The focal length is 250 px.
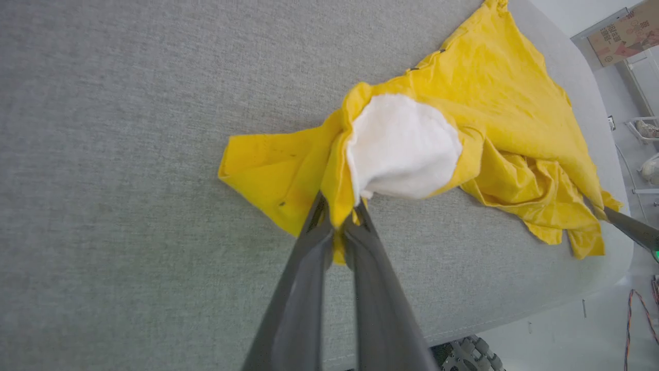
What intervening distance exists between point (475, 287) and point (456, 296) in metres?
0.025

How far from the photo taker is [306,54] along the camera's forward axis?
6.13 inches

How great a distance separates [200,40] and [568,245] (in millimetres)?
428

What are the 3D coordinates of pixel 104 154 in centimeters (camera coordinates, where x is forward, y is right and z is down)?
(10.9, -10.0, -1.0)

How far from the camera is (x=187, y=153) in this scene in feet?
0.403

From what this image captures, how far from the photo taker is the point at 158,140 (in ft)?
0.387

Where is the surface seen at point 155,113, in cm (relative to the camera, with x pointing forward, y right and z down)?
(11.8, -8.3, -3.0)

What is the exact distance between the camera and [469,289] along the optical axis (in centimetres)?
21.5

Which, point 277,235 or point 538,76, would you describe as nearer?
point 277,235

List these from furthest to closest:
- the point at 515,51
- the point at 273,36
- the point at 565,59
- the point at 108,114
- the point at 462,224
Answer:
the point at 565,59 > the point at 515,51 > the point at 462,224 > the point at 273,36 > the point at 108,114

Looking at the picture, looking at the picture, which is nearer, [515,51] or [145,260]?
[145,260]

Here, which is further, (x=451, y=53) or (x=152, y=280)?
(x=451, y=53)

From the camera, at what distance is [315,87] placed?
0.156 meters

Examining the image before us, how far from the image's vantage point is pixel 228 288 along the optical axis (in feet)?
0.425

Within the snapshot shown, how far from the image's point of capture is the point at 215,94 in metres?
0.130

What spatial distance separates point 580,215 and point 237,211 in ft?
1.154

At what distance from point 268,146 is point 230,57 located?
0.053 meters

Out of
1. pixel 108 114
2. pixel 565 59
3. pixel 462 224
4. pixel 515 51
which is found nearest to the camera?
pixel 108 114

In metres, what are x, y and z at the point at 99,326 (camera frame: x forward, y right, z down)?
(0.106, -0.102, 0.067)

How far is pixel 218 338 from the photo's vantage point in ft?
0.416

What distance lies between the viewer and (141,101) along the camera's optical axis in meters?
0.116

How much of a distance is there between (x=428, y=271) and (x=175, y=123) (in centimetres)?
19.3

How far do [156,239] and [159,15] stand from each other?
111mm
